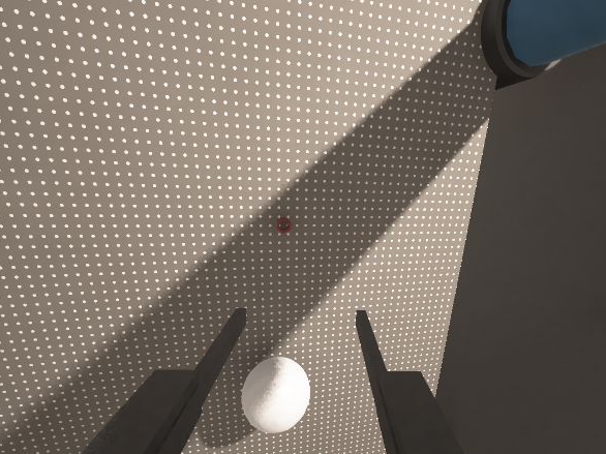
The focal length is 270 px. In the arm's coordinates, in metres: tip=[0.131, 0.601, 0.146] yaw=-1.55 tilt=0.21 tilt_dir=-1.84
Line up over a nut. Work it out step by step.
Nut: at (283, 230)
Spot straight below the gripper: (286, 256)
Gap right in the image ≈ -0.002 m
Gap up in the image ≈ 0.028 m
Image right, in the arm's axes = (cos(yaw), sin(yaw)) = (cos(-1.55), sin(-1.55)) = (0.021, -1.000)
Image up, in the arm's axes = (-sin(yaw), cos(yaw)) = (1.000, 0.021)
Move = gap right · image right + gap up · image up = -0.002 · (0.021, -1.000) + 0.028 · (1.000, 0.021) = (0.028, 0.003) m
Goal = tip + move = (0.131, 0.601) + (0.028, 0.003) = (0.159, 0.604) m
Length of the move = √(0.028² + 0.003²) = 0.028 m
Lined up already (within 0.02 m)? 0.028 ≥ 0.02, so no
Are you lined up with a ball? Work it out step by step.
Ball: at (275, 395)
Spot straight below the gripper: (286, 256)
Gap right in the image ≈ -0.015 m
Gap up in the image ≈ -0.110 m
Image right, in the arm's axes = (cos(yaw), sin(yaw)) = (cos(-1.55), sin(-1.55)) = (0.021, -1.000)
Image up, in the arm's axes = (-sin(yaw), cos(yaw)) = (1.000, 0.021)
Move = gap right · image right + gap up · image up = -0.015 · (0.021, -1.000) + (-0.110) · (1.000, 0.021) = (-0.110, 0.013) m
Goal = tip + move = (0.131, 0.601) + (-0.110, 0.013) = (0.021, 0.614) m
Length of the move = √((-0.110)² + 0.013²) = 0.111 m
Lined up (within 0.02 m)? 0.111 ≥ 0.02, so no
